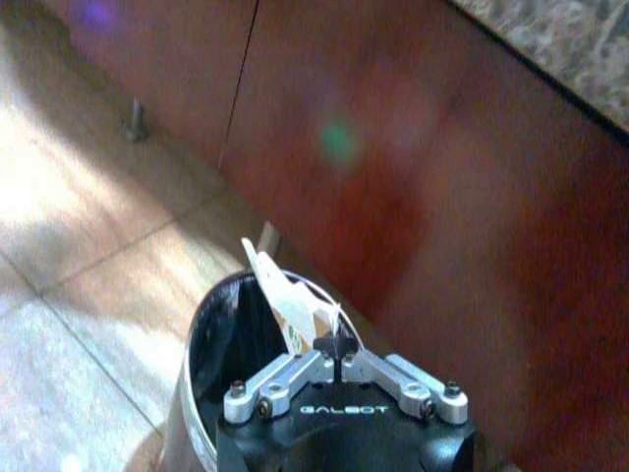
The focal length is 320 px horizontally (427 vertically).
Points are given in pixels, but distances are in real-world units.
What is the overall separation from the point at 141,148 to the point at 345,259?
25.94 inches

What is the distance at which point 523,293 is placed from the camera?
471 mm

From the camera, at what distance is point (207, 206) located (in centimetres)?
87.1

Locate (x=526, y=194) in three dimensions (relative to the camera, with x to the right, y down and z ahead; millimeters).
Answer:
(286, -49, 434)

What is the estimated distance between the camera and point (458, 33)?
414 mm

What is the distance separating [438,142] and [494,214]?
11.2 cm

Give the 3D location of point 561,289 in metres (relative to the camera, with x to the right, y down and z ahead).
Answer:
(0.346, 0.050, 0.448)

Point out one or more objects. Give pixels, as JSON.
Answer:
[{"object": "sachet", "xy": [285, 296]}]

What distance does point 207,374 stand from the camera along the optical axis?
444 mm

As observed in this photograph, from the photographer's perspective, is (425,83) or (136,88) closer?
(425,83)

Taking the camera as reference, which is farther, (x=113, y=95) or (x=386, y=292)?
(x=113, y=95)

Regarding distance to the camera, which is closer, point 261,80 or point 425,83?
point 425,83

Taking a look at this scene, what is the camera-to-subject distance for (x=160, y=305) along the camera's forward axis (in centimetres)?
64.5

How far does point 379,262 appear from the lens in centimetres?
55.1

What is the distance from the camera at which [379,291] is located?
1.860ft

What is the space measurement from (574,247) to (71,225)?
35.11 inches

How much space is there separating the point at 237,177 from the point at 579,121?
53.6 cm

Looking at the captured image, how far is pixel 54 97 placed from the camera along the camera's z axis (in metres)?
0.85
